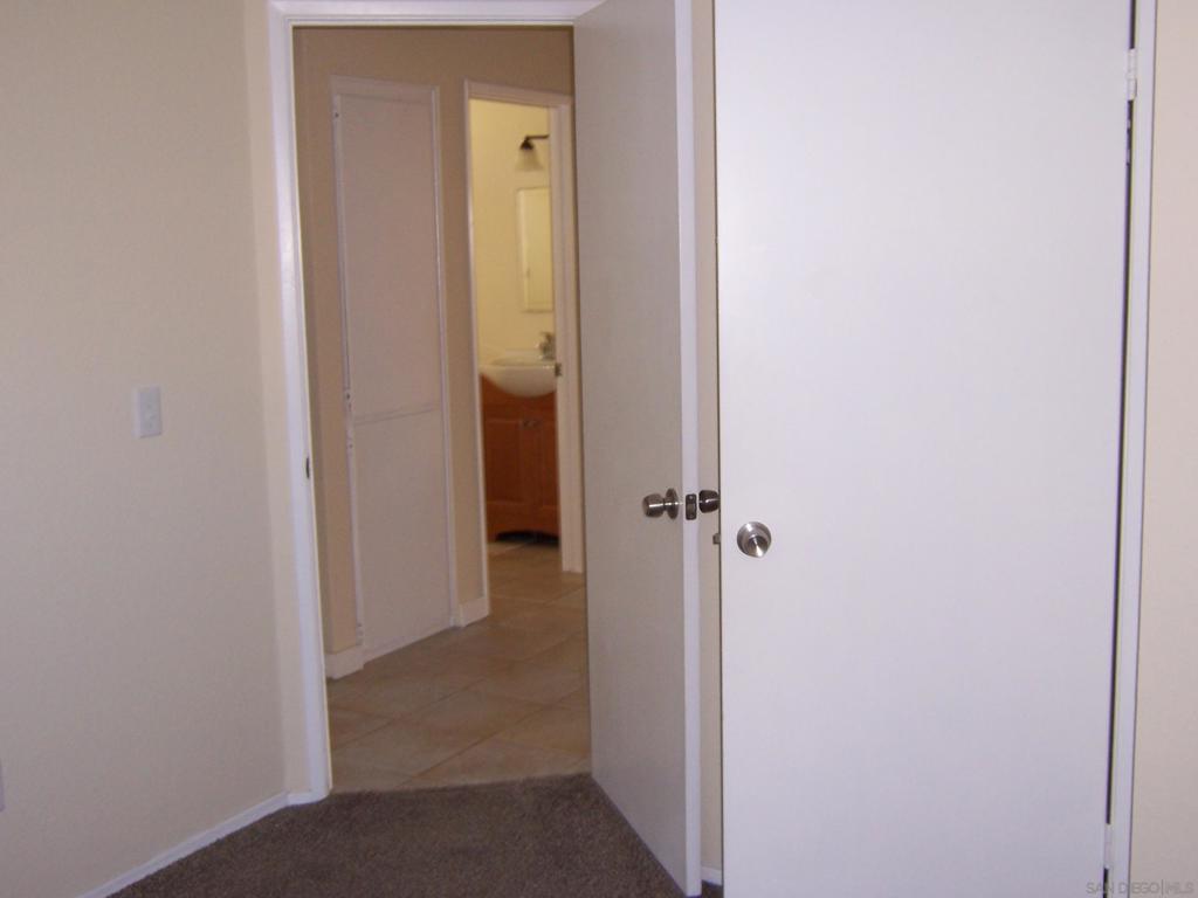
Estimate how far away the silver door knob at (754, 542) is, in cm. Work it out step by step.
Endpoints: (754, 521), (754, 558)
Actual span ≈ 6.9 cm
Span in pixels = 558 - 521 = 37 px
Focal length ≈ 1380 px
Distance from the camera = focal length × actual span / span in pixels = 1380 × 6.9 / 37 = 257.4 cm
